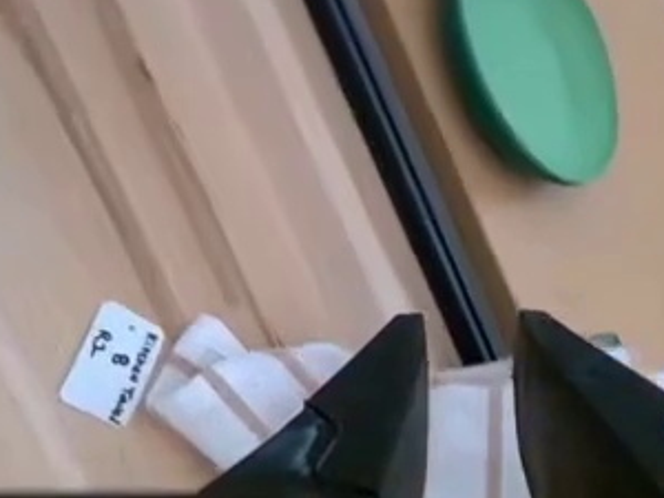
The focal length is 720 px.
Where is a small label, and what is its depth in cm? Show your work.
Pixel: (111, 372)
Edges: (90, 413), (139, 316)
Apparent span = sqrt((139 - 90)^2 + (413 - 316)^2) = 109 px
Actual span: about 4.8 cm
Distance = focal length * actual span / apparent span = 720 * 4.8 / 109 = 31.7 cm
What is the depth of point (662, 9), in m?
1.048
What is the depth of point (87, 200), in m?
0.339
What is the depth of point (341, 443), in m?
0.065
